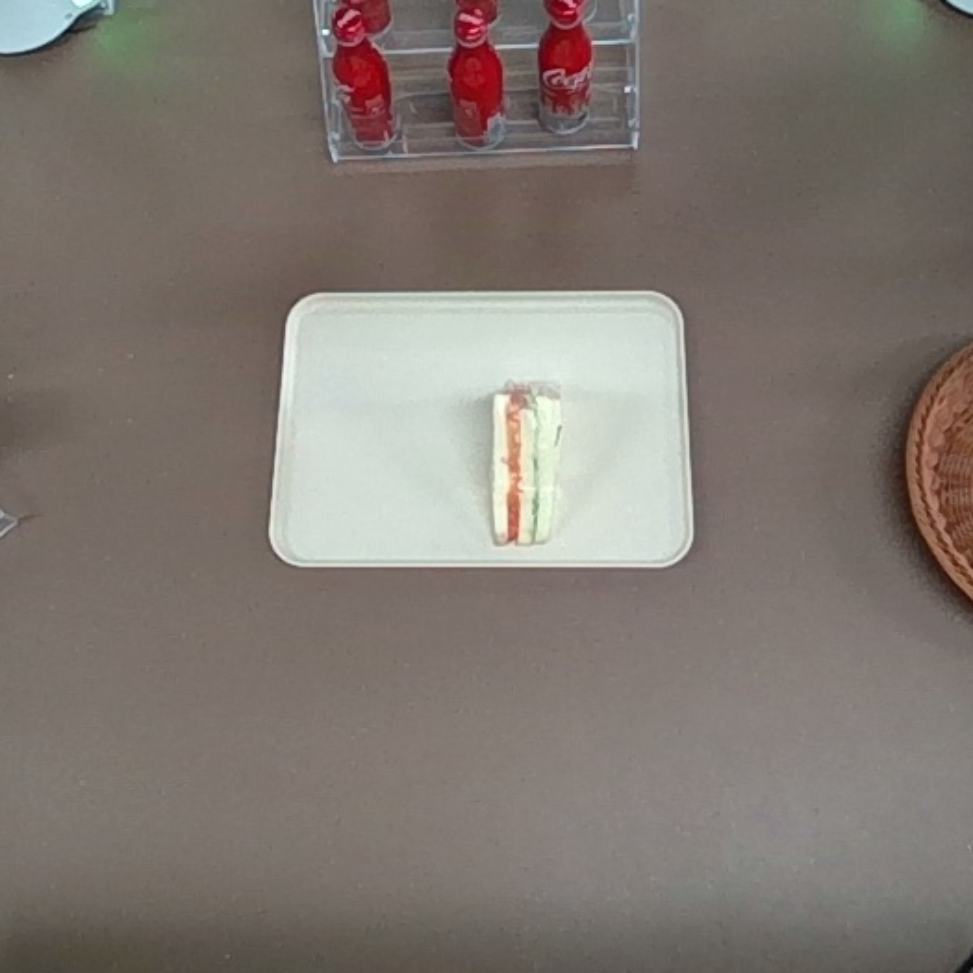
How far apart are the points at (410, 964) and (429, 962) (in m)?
0.015
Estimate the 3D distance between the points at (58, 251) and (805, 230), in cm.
73.6
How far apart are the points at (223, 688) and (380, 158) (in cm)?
53.2
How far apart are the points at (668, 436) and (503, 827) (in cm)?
36.2
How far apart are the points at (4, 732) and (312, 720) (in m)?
0.262
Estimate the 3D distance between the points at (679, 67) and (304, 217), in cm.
41.4
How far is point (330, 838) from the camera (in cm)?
99.3
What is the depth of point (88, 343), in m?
1.176
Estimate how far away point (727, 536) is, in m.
1.073
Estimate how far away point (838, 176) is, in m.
1.202
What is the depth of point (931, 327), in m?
1.141
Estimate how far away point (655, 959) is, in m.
0.952
